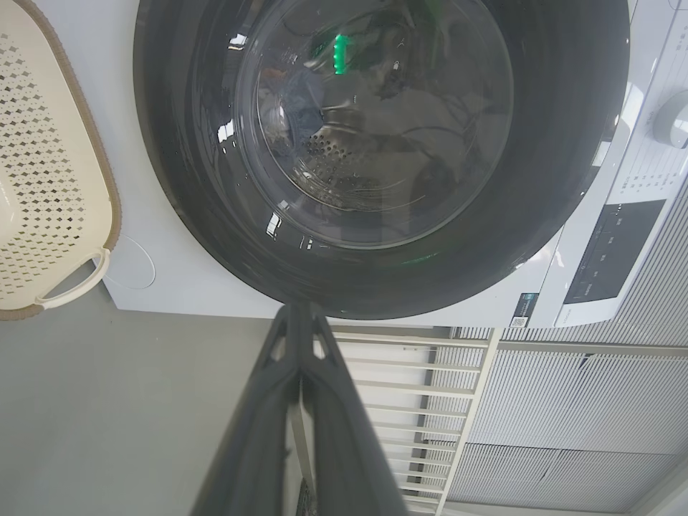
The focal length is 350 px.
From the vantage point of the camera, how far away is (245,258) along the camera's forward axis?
41.3 centimetres

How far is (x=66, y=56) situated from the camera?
32.6 cm

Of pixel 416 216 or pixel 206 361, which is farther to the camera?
pixel 206 361

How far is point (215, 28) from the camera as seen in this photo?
11.98 inches

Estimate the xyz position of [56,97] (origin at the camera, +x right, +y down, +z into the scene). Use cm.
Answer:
(-31.7, -17.8, 34.3)

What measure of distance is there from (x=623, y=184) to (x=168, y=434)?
915mm

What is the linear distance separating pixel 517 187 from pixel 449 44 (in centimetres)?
15.8

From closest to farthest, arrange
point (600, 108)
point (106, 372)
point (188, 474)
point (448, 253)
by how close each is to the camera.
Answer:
point (600, 108), point (448, 253), point (106, 372), point (188, 474)

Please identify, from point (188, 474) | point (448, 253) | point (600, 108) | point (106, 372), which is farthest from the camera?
point (188, 474)

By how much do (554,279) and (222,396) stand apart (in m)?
0.953

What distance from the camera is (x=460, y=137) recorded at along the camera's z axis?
38.0 centimetres

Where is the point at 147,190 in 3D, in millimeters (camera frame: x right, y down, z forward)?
(-252, -87, 425)

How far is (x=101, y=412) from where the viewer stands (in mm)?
542

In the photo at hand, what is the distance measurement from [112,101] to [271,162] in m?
0.193

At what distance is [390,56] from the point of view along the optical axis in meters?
0.364

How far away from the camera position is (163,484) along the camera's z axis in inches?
28.60

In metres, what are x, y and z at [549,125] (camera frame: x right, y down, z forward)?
(0.191, -0.124, 0.336)

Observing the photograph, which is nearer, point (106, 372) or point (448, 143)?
point (448, 143)

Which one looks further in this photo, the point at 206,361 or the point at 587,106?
the point at 206,361

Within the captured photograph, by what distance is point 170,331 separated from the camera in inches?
30.16

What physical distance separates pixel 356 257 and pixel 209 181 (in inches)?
7.63

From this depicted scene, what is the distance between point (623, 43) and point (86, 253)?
0.567 meters

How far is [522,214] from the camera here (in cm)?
37.9
